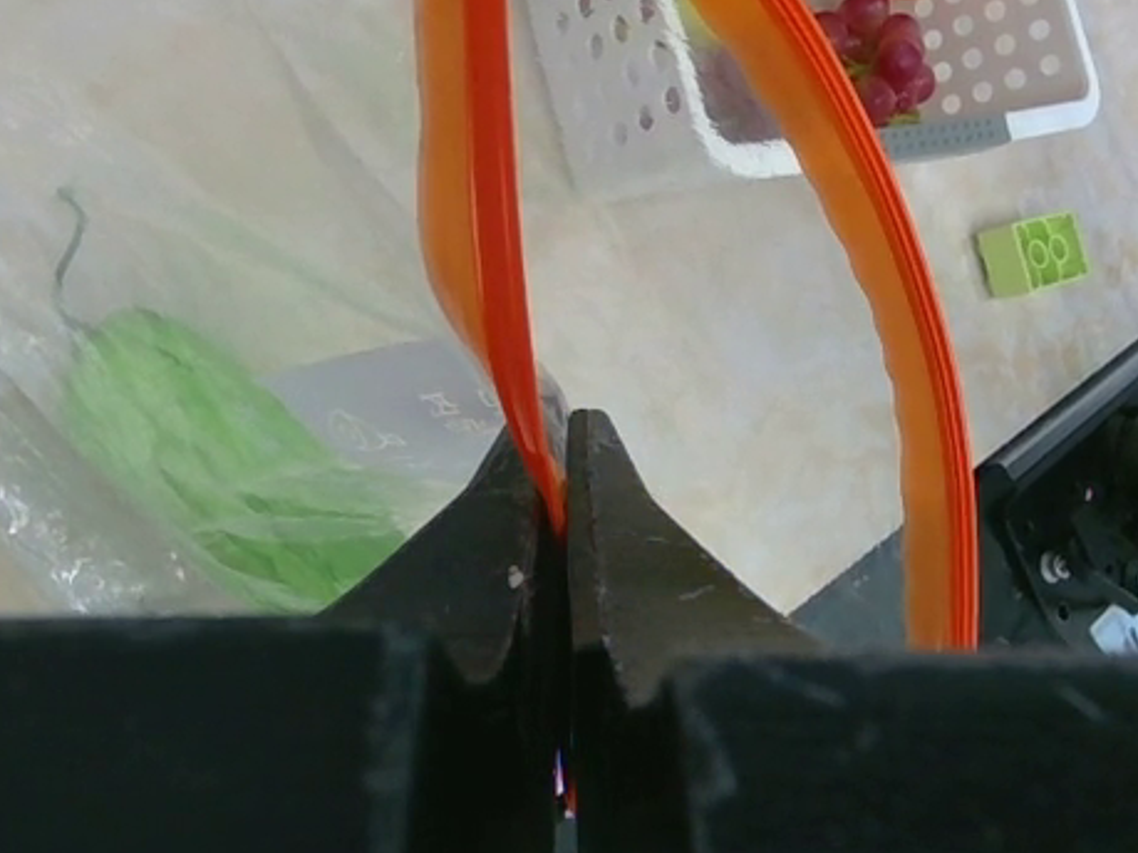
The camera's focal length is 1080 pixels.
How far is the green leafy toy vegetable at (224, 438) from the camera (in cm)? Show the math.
Physical size ≈ 4.6 cm
Edges: (163, 522), (261, 388)
Size in pixels = √((261 - 163)² + (522 - 388)²) = 166 px
Distance from the camera = focal length · physical size / size in pixels = 1080 · 4.6 / 166 = 29.9 cm
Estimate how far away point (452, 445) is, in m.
0.342
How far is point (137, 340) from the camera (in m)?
0.302
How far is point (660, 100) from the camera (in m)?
0.326
